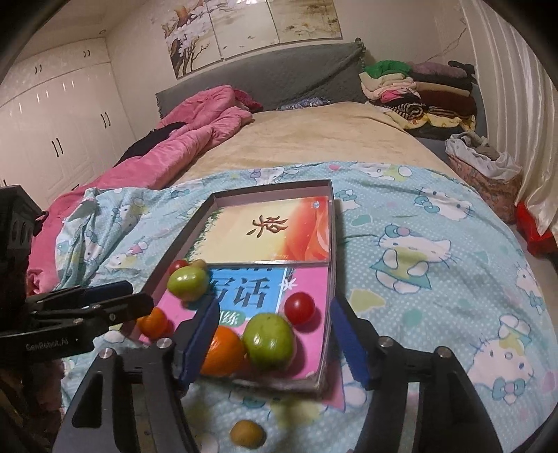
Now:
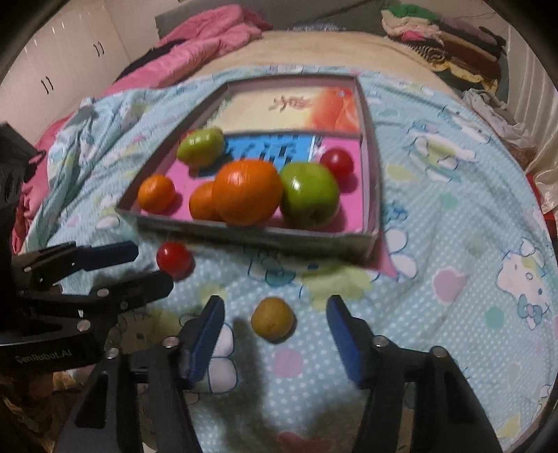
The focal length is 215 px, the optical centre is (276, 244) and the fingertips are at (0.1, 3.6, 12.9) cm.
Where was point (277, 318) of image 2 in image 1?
[247, 436]
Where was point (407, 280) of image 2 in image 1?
[354, 409]
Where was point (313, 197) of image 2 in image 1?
[269, 355]
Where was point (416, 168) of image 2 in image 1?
[384, 286]
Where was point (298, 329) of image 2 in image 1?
[266, 441]
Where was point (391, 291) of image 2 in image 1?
[338, 418]
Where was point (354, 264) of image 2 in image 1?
[308, 398]
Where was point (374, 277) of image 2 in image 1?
[323, 409]
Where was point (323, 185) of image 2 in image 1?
[277, 346]
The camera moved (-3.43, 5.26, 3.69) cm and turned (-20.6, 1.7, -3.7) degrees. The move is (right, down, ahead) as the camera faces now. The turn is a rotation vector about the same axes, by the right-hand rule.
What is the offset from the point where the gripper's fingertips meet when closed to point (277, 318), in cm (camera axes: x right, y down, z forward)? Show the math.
Same point in image 1: (247, 436)
Lens distortion: too large to triangulate
Estimated depth ≈ 11.9 cm
Right of the camera ≈ 0.0 cm
Down from the camera ≈ 4.3 cm
Offset = (right, down, depth) - fingertips = (0.0, 4.3, 11.9) - (0.1, 3.6, 12.9) = (-0.1, 0.7, -1.0) cm
Would closing now pinch that exact spot? yes
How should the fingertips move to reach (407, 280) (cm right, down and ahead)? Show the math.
Same point in image 1: (354, 409)
Lens distortion: noticeable, but triangulation still works here
With the camera's turn undone = (354, 409) rotated by (20.6, -1.7, 3.7) degrees = (327, 312)
Disparity in x = 327 - 407 = -80 px
Pixels from centre = 327 - 276 = 51 px
Depth = (focal length × move right - pixels from centre × move ahead) / disparity = (215 × (-3.43) - 51 × 3.69) / (-80) = (-737.45 - 188.19) / (-80) = -925.64 / (-80) = 11.6 cm
Right of the camera ≈ 8.2 cm
Down from the camera ≈ 2.3 cm
Offset = (right, down, depth) - fingertips = (8.2, 2.3, 11.6) - (0.1, 3.6, 12.9) = (8.1, -1.3, -1.3) cm
Would closing now pinch that exact spot? no
